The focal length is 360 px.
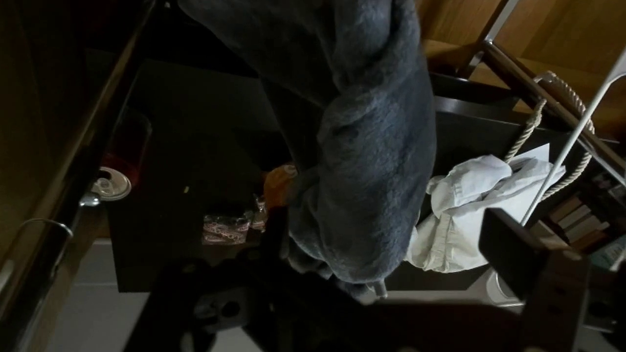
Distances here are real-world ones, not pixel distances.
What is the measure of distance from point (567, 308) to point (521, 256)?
4.7 cm

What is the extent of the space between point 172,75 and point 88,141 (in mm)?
228

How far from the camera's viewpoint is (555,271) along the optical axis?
101 millimetres

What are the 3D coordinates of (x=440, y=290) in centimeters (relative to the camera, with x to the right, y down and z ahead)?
(34.4, 31.2, 99.2)

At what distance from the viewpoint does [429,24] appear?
925mm

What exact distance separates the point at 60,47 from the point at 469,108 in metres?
0.728

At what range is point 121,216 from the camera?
0.601 meters

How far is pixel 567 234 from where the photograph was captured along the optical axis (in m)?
1.366

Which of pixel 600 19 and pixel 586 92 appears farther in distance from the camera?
pixel 586 92

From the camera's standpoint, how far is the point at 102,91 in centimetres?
28.9

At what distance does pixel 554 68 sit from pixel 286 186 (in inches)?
37.50

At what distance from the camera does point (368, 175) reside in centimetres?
18.5

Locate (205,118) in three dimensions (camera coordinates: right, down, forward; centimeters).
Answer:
(-15.3, -8.3, 49.8)

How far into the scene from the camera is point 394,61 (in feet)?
0.543

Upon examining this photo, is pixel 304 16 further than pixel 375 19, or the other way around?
pixel 304 16

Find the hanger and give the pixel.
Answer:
[379,288]

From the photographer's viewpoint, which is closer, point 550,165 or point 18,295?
point 18,295

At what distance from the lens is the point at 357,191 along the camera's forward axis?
190mm
